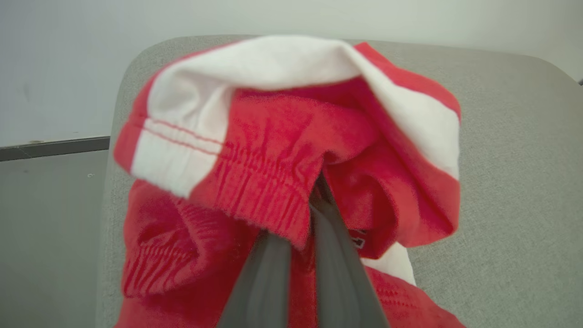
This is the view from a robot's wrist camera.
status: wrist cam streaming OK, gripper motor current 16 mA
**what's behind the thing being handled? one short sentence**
There's a grey, rounded-corner surface like a chair seat, with a pale wall or floor beyond it.

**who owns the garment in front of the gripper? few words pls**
can't tell from the photo

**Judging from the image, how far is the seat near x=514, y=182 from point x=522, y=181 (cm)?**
1.3

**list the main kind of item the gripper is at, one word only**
clothing

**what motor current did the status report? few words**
16 mA

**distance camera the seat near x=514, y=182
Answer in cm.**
24.5

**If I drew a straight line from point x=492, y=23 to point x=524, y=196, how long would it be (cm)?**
32.0

